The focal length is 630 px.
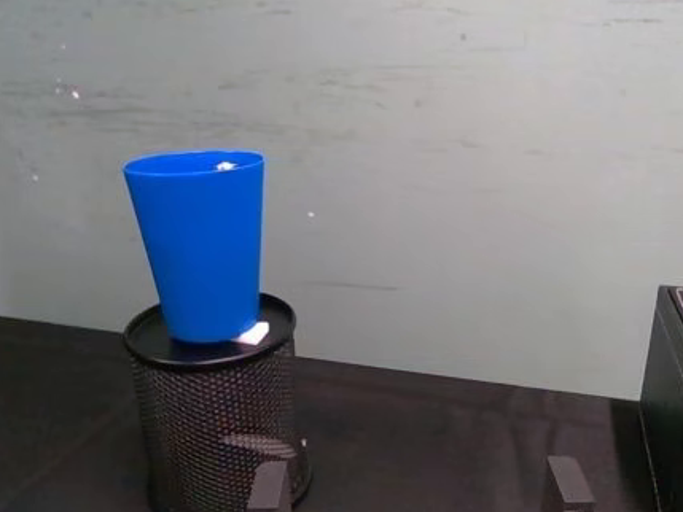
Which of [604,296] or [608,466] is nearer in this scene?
[608,466]

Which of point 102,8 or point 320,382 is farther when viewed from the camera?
point 102,8

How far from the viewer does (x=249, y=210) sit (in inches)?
10.99

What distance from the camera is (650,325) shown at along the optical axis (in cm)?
70.2

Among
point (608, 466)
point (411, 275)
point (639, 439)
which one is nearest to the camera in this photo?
point (608, 466)

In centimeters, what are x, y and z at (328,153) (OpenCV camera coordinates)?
(-1.5, -12.3, 75.9)

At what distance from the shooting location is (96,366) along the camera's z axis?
0.49 meters

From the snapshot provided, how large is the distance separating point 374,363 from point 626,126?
0.42 metres

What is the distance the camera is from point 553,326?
73.6 centimetres

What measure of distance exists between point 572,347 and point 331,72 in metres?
0.43

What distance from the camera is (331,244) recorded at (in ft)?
2.60

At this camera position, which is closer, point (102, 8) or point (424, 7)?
point (424, 7)

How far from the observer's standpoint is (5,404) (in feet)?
1.44

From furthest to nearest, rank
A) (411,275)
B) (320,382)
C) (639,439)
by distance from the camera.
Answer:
(411,275), (320,382), (639,439)

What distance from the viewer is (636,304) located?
0.70 metres

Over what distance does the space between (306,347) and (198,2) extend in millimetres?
450

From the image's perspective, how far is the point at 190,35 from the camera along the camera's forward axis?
0.77 metres

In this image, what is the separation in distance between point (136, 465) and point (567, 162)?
0.53 meters

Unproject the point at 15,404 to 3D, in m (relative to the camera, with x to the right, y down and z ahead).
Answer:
(-0.225, 0.103, 0.438)

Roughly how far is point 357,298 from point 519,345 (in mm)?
210

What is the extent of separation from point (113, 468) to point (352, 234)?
46.4cm

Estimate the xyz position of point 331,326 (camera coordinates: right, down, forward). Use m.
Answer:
(-0.012, 0.094, 0.826)

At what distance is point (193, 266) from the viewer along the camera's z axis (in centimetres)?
27.6
